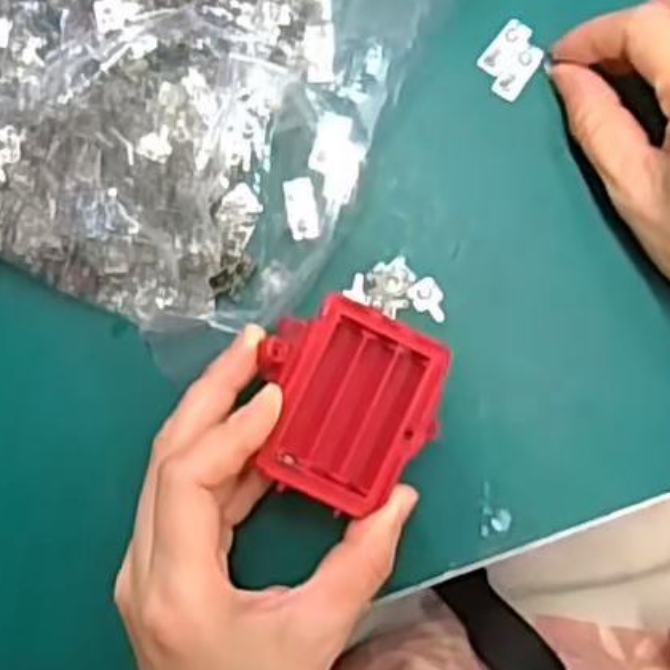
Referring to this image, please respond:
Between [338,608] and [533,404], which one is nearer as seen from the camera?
[338,608]

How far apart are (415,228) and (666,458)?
12.3cm

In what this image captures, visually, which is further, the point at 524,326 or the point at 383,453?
the point at 524,326

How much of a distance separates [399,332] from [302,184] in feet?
0.256

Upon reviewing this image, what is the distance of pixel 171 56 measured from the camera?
36.7 cm

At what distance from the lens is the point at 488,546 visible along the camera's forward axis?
0.392 m

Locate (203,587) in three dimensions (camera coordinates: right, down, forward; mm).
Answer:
(-41, 77, 314)

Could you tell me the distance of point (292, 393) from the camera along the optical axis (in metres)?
0.339

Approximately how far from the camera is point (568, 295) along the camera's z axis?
395mm

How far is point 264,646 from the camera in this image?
1.088ft

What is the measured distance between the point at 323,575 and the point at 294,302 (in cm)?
9.5

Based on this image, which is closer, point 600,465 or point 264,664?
point 264,664

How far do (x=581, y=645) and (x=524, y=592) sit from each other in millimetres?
33

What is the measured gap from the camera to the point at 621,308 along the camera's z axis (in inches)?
15.53

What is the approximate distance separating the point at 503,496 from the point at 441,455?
27 mm

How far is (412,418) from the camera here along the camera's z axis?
357 mm

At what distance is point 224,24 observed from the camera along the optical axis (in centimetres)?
36.9

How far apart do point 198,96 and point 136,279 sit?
0.248 feet

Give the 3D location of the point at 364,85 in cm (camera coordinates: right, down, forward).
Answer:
(1.1, -9.3, 36.2)

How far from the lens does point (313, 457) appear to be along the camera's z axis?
1.133ft

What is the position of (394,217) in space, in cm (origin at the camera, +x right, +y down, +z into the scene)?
(2.3, -4.6, 39.0)
